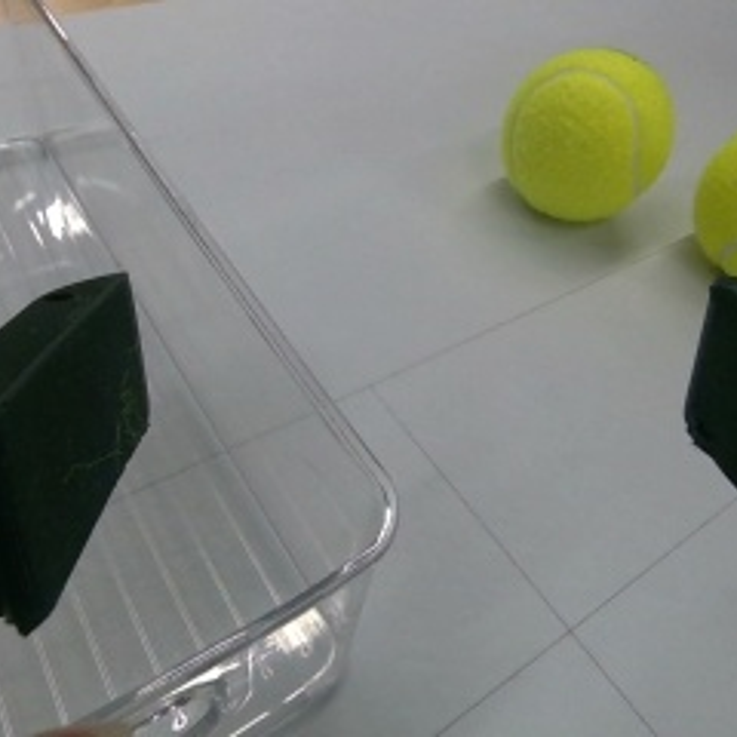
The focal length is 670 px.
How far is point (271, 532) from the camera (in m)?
0.177
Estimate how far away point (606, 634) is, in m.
0.169
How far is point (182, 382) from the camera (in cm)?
20.6
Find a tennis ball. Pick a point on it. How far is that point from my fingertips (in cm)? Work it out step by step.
Where the fingertips would meet: pixel (404, 340), depth: about 10.8 cm
Tennis ball: pixel (588, 115), depth: about 23.9 cm
Ahead = object depth - fingertip depth = 23.9 - 10.8 = 13.1 cm
Right of the fingertips: about 7.2 cm
Down from the fingertips: about -8.7 cm
Distance = sqrt(ahead^2 + right^2 + down^2) = sqrt(13.1^2 + 7.2^2 + (-8.7)^2) = 17.3 cm
